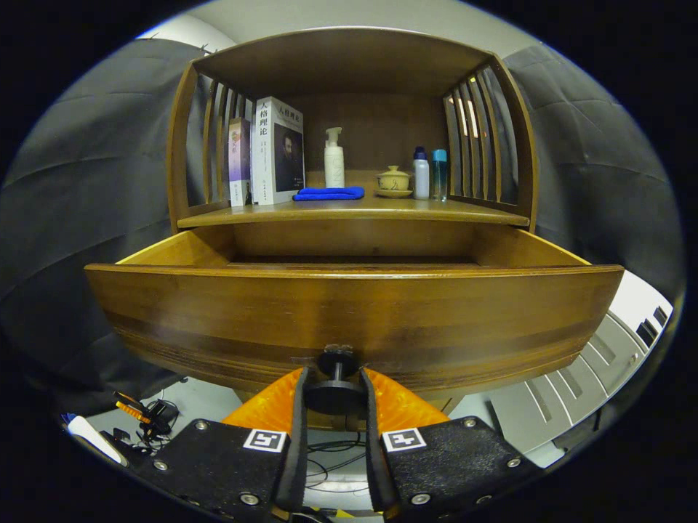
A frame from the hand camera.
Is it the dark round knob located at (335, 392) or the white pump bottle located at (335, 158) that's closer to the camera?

The dark round knob.

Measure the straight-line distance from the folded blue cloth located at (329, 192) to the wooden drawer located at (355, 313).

Approximately 393 mm.

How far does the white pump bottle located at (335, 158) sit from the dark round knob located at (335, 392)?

Approximately 513 mm.

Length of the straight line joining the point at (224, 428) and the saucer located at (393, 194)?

Approximately 516 mm.

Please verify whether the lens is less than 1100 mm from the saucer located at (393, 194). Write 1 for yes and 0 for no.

1

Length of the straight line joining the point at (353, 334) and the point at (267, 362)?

Approximately 66 mm.

